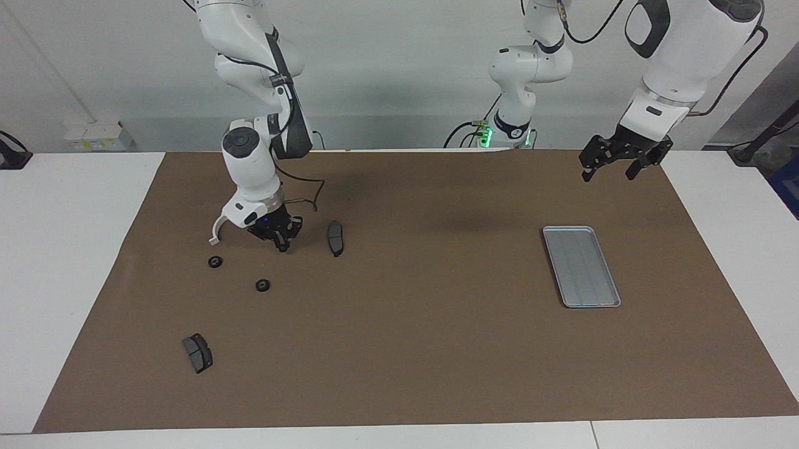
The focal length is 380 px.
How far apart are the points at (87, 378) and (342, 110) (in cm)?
142.6
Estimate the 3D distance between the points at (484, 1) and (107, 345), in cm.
163.3
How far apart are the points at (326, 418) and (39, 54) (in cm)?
187.0
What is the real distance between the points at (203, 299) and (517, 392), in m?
0.758
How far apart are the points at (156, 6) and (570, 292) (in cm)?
173.7
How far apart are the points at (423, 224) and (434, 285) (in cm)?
19.3
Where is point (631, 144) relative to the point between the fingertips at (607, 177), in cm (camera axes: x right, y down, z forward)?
-1.8, -4.1, -11.0
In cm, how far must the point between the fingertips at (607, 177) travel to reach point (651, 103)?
20.7
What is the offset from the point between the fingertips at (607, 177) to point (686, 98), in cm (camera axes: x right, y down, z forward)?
0.5, -9.0, -20.4
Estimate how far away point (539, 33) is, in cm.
103.9
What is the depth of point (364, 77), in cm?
172.8
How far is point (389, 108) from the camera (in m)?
1.879
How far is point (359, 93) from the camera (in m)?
1.801
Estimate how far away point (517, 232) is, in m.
1.068
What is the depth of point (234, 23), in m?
0.742
